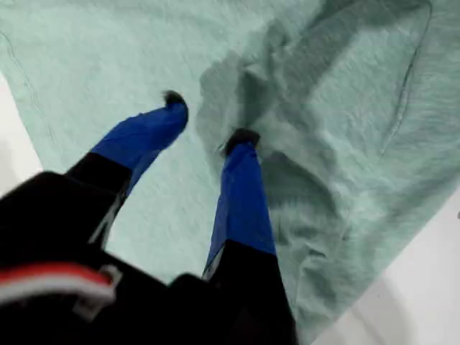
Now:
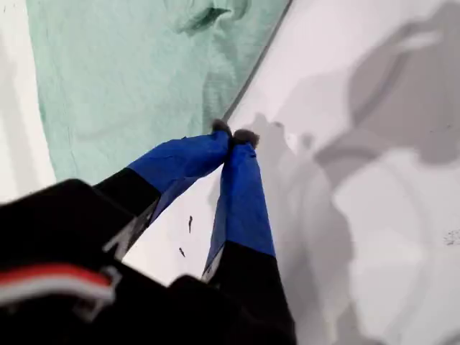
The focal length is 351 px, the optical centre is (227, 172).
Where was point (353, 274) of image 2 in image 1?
out of view
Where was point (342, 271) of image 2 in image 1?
out of view
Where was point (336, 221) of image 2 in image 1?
out of view
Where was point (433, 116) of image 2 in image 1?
out of view
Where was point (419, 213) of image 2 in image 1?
out of view
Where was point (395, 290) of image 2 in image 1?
out of view
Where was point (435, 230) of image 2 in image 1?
out of view
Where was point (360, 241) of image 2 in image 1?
out of view
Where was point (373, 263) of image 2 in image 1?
out of view
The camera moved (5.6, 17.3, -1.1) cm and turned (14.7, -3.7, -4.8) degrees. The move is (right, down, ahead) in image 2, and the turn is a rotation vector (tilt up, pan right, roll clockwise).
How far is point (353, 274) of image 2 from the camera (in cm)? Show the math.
Same point in image 1: out of view, so can't triangulate
Depth: about 19.3 cm
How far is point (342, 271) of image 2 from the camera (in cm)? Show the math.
Same point in image 1: out of view, so can't triangulate
Depth: about 19.6 cm
